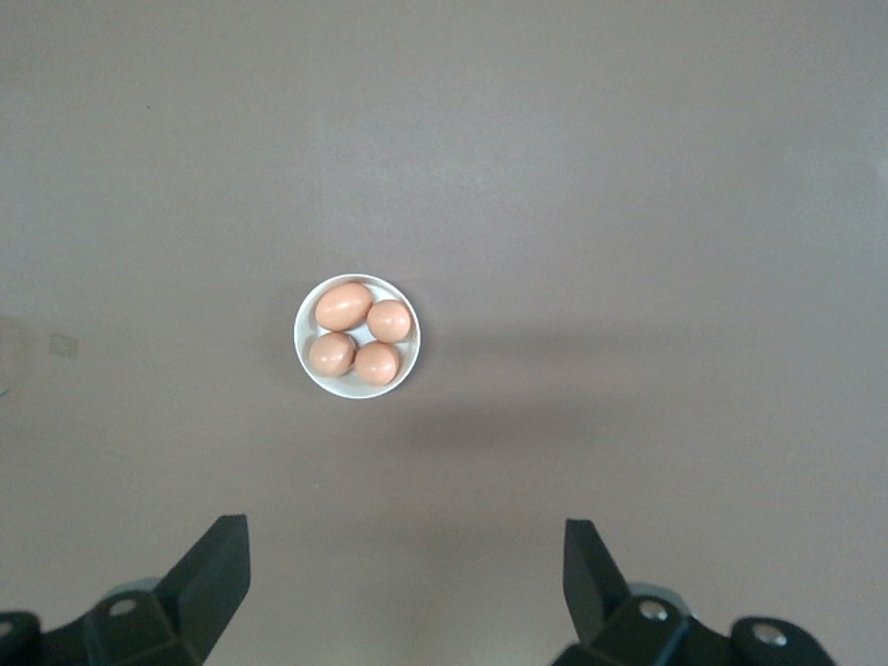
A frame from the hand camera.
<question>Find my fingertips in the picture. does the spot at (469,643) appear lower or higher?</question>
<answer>lower</answer>
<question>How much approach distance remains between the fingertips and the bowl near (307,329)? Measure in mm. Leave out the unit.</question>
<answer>368</answer>
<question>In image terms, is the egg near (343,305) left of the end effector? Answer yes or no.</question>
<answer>yes</answer>
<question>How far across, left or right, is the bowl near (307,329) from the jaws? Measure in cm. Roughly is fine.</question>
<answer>left: 12</answer>
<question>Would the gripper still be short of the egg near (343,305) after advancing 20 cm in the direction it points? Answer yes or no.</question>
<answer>yes</answer>
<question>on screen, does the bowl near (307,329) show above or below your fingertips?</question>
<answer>above</answer>
